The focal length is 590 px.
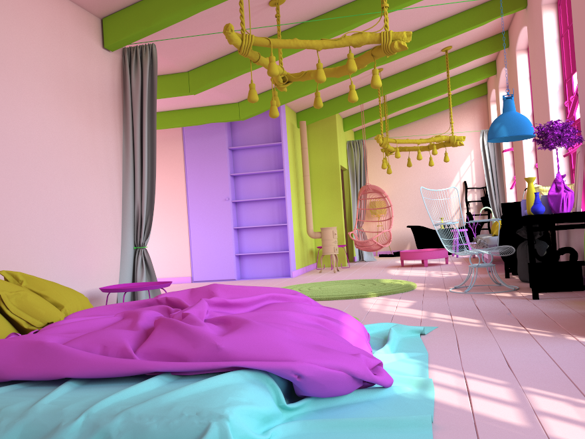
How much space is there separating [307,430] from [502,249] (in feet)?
20.7

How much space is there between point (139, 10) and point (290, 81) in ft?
5.58

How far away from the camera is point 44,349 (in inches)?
102

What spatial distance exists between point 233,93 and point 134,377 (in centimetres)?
688

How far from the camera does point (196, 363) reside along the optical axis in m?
2.49

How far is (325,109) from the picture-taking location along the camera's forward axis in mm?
11219

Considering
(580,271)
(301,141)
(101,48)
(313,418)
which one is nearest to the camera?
(313,418)

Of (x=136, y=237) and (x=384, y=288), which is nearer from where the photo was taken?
(x=136, y=237)

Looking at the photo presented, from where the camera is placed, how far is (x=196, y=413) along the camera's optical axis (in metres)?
2.14

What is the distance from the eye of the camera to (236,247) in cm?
1046

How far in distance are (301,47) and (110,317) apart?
2934 mm

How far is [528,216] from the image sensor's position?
568cm

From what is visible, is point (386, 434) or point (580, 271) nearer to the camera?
point (386, 434)

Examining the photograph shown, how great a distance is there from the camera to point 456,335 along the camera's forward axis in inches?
166

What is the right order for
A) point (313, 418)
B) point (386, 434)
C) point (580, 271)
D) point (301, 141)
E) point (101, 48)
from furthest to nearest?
point (301, 141)
point (580, 271)
point (101, 48)
point (313, 418)
point (386, 434)

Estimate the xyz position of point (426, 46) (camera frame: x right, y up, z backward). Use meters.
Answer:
(2.03, 2.62, -8.87)

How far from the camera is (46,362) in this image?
2559 millimetres

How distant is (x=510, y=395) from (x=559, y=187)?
3665 millimetres

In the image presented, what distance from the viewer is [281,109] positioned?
33.5ft

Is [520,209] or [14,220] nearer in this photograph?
[14,220]

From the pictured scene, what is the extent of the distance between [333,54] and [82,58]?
173 inches

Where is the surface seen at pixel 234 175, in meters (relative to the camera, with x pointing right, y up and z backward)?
(-1.03, 0.78, -10.52)

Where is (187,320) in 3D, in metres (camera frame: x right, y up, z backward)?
(-0.49, -0.47, -2.75)
